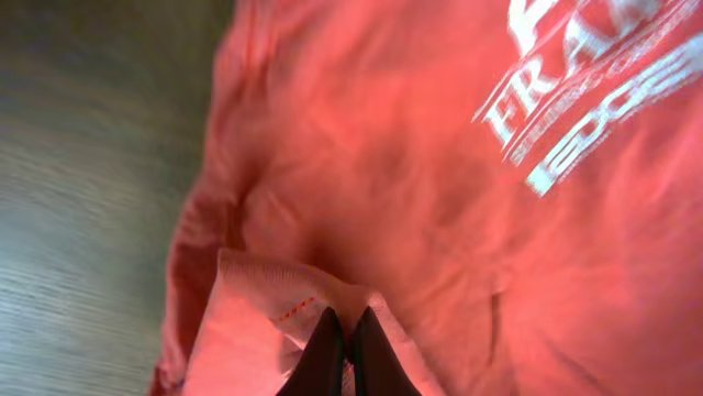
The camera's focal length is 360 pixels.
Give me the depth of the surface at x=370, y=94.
0.16 m
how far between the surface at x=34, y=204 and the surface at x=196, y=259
0.07 m
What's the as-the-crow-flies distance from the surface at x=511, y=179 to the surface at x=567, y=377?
0.13 m
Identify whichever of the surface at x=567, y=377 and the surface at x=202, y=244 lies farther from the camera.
the surface at x=567, y=377
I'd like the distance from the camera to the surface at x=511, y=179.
0.18 m
